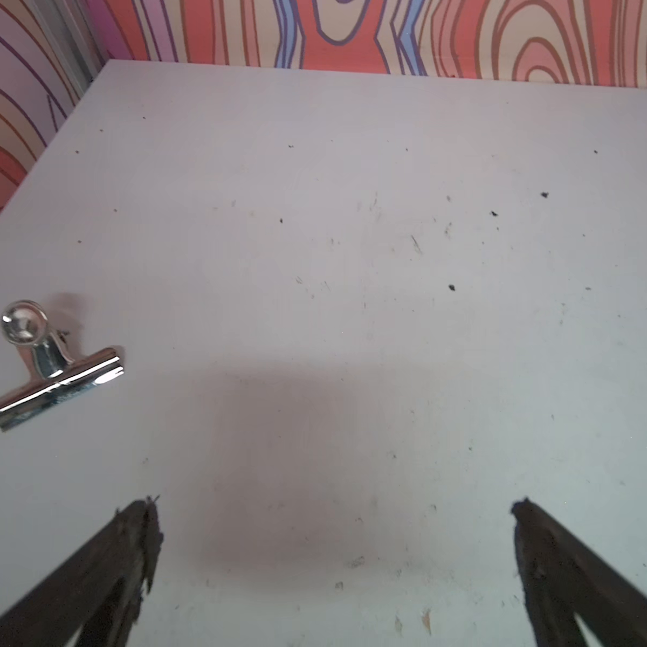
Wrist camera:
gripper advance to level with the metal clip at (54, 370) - 10.1 centimeters
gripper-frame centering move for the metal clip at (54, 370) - 14.7 centimeters to the left, 2.4 centimeters down
